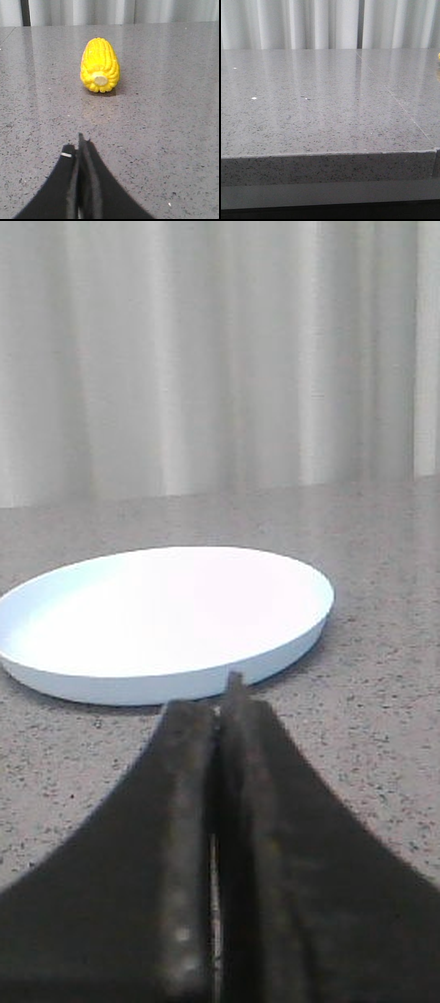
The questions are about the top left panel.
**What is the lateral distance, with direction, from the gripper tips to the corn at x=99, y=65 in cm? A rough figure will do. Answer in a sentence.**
The sideways correction needed to align the end effector with the corn at x=99, y=65 is 3 centimeters right.

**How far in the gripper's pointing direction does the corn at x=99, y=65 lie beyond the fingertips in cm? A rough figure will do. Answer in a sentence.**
The remaining forward travel before the fingers are even with the corn at x=99, y=65 is 25 centimeters.

